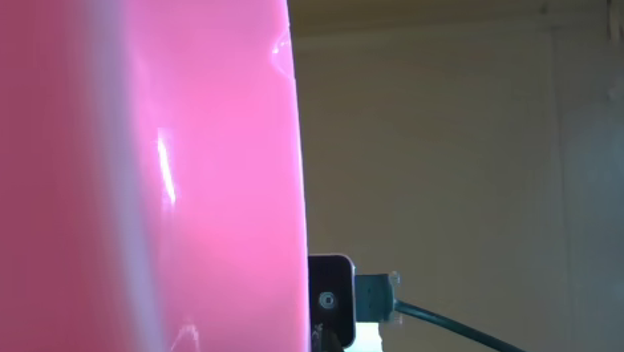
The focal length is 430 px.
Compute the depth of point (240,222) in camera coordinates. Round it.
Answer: approx. 0.07 m
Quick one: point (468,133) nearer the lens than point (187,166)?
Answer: no
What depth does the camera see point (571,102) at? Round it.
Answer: approx. 0.70 m
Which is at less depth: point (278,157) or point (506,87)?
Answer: point (278,157)
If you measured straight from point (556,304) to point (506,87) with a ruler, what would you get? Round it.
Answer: approx. 0.37 m
